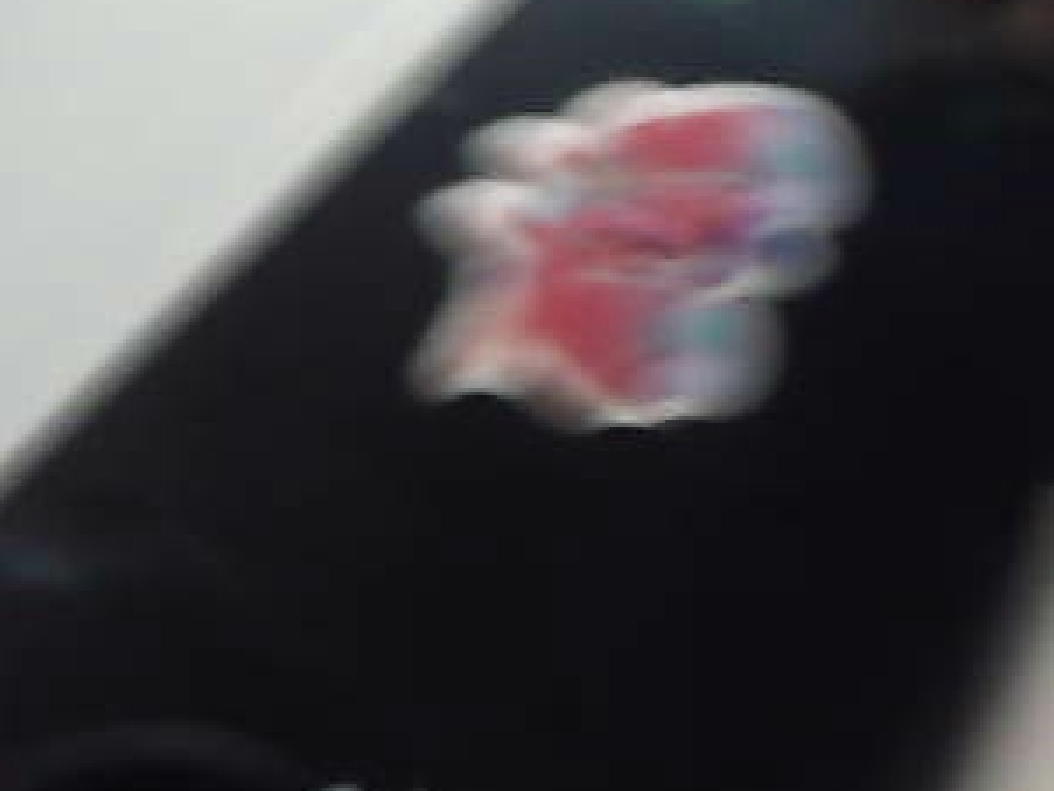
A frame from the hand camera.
the cartoon sticker grip opening (cm):
4.0
the cartoon sticker distance from viewpoint (cm):
15.7
